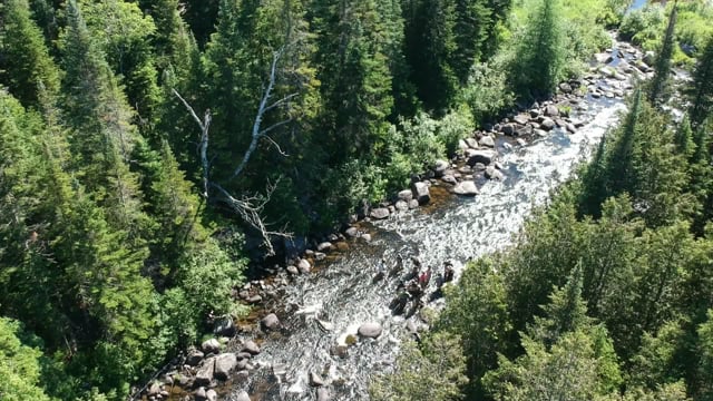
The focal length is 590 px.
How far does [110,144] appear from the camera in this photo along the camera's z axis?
116 feet

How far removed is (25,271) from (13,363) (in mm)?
5591

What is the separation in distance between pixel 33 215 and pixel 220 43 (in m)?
17.8

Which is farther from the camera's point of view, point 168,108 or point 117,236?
point 168,108

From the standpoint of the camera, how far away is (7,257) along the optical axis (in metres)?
30.9

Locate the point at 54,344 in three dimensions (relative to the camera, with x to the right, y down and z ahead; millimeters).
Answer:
(-16836, 8030, 32781)

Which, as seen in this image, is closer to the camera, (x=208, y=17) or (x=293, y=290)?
(x=293, y=290)

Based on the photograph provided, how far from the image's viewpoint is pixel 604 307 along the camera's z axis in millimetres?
30656

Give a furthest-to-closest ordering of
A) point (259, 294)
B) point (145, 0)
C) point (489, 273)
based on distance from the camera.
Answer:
point (145, 0)
point (259, 294)
point (489, 273)

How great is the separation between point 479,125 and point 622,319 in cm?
3683

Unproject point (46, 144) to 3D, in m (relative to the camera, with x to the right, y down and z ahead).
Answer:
(-17.02, -3.09, 32.31)

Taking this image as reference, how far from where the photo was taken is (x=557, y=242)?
31109 mm

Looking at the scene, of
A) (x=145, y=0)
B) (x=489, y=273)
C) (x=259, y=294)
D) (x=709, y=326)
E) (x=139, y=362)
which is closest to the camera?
(x=709, y=326)

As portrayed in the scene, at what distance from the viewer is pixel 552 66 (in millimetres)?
70000

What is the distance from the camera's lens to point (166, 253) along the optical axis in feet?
128

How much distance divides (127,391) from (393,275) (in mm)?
20312

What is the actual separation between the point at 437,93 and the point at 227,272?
1246 inches

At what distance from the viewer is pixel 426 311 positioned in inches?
1324

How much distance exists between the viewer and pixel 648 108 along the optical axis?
151ft

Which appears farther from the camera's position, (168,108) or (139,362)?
(168,108)

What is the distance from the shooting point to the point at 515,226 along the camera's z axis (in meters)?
50.8

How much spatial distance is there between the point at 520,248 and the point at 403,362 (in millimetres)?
9942

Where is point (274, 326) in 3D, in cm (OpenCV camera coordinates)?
(-572, 883, 4112)
